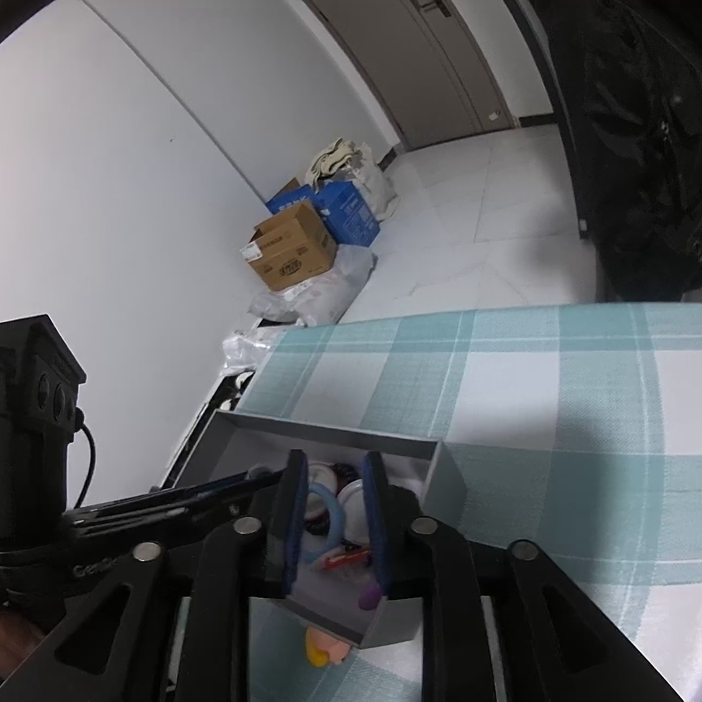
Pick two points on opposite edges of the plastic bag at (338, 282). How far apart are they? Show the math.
Real size ≈ 41.3 cm
Edges: (277, 321), (374, 261)
Size in pixels = √((374 - 277)² + (321 - 261)²) = 114 px
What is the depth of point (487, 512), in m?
0.16
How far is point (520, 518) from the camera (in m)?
0.15
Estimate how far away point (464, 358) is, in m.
0.23
